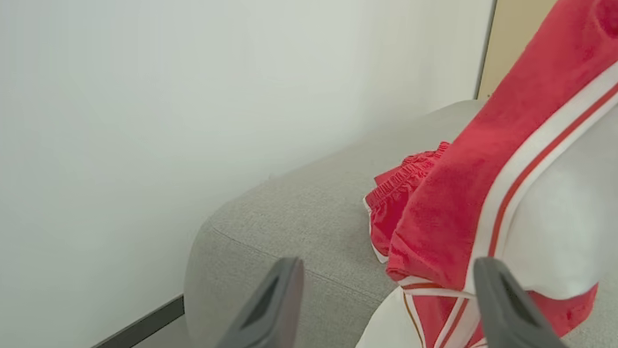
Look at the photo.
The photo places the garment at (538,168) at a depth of 202 mm.
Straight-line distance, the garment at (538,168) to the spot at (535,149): 10 mm.
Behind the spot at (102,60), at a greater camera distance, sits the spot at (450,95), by 1173 mm.
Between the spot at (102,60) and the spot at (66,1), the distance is 87 mm.
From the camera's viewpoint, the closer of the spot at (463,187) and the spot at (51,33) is the spot at (463,187).
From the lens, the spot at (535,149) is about 203 mm away.
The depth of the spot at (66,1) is 645 mm.
